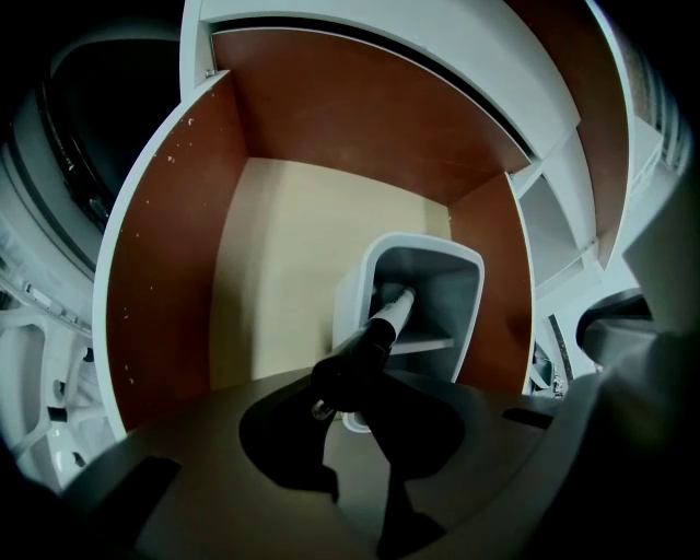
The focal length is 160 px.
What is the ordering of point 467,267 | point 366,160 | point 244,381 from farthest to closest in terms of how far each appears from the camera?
1. point 366,160
2. point 244,381
3. point 467,267

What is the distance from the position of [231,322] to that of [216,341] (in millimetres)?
24

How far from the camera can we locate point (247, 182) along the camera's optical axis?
0.138m

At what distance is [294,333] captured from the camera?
0.141 metres

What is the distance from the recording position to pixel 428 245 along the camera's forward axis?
0.256 ft

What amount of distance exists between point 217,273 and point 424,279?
0.617ft

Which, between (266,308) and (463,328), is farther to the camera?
(266,308)

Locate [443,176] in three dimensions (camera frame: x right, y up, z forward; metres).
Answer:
(0.109, 0.121, 0.158)

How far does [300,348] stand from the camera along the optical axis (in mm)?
141

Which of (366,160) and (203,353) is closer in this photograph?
(203,353)

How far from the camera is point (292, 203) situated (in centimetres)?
15.0

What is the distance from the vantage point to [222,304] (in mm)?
124

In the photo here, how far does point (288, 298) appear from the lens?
0.142 metres

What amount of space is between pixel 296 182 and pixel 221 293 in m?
0.131

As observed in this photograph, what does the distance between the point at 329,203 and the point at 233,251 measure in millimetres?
104

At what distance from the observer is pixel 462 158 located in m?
0.126

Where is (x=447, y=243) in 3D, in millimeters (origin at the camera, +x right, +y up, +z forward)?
(53, 20, 81)

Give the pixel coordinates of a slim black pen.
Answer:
[376,328]

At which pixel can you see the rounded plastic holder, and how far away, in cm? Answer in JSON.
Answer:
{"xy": [451, 286], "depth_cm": 12.0}
